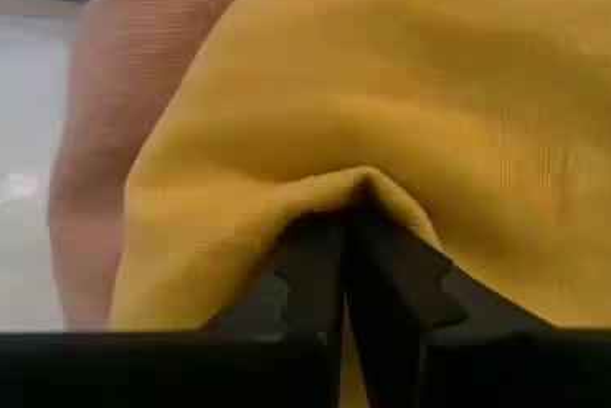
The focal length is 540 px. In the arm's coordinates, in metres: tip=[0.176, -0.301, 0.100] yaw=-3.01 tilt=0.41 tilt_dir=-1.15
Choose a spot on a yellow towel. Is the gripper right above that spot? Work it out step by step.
Yellow towel: at (502, 128)
Going straight down, the gripper lands at: (354, 183)
Error right in the picture ~ 0.037 m
Error up in the picture ~ 0.019 m
Picture right, in the arm's axes = (cos(yaw), sin(yaw)) = (cos(-3.01), sin(-3.01)) = (-0.991, -0.131)
Picture up, in the arm's axes = (-sin(yaw), cos(yaw)) = (0.131, -0.991)
Move = error right * picture right + error up * picture up = 0.037 * (-0.991, -0.131) + 0.019 * (0.131, -0.991) = (-0.034, -0.024) m
Goal = tip + move = (0.176, -0.301) + (-0.034, -0.024) = (0.142, -0.325) m
Distance to move = sqrt((-0.034)**2 + (-0.024)**2) = 0.042 m
Lined up (within 0.02 m)? 0.042 >= 0.02, so no
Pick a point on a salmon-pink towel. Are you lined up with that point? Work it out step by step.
Salmon-pink towel: at (131, 96)
Going straight down, the gripper lands at: (354, 183)
Error right in the picture ~ -0.057 m
Error up in the picture ~ 0.028 m
Picture right, in the arm's axes = (cos(yaw), sin(yaw)) = (cos(-3.01), sin(-3.01)) = (-0.991, -0.131)
Picture up, in the arm's axes = (-sin(yaw), cos(yaw)) = (0.131, -0.991)
Move = error right * picture right + error up * picture up = -0.057 * (-0.991, -0.131) + 0.028 * (0.131, -0.991) = (0.060, -0.020) m
Goal = tip + move = (0.176, -0.301) + (0.060, -0.020) = (0.236, -0.321) m
Distance to move = sqrt(0.060**2 + (-0.020)**2) = 0.063 m
Lined up (within 0.02 m)? 0.063 >= 0.02, so no
